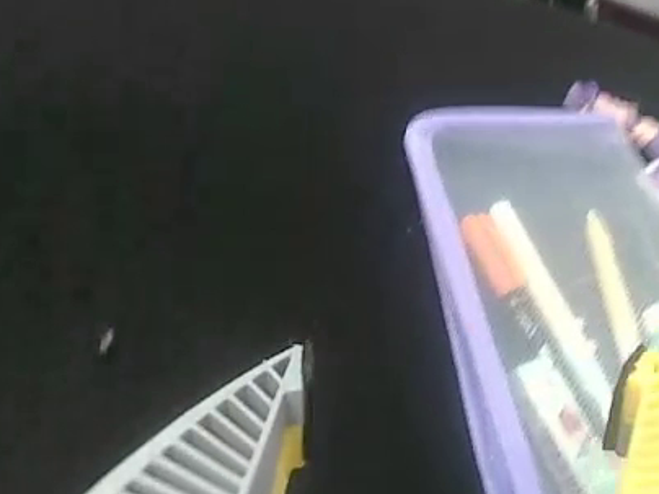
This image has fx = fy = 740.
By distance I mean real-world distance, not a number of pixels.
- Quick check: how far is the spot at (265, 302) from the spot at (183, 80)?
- about 5.0 inches
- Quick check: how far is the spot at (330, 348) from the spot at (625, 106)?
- about 9.4 inches
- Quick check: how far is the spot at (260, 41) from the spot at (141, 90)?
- about 2.8 inches
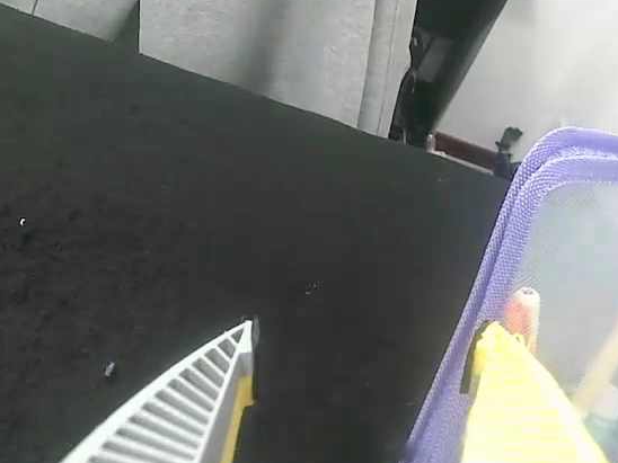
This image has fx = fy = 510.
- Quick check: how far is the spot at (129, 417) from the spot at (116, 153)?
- about 13.2 inches
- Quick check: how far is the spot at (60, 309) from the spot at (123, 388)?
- about 2.5 inches
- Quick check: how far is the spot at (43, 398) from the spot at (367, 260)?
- about 9.0 inches
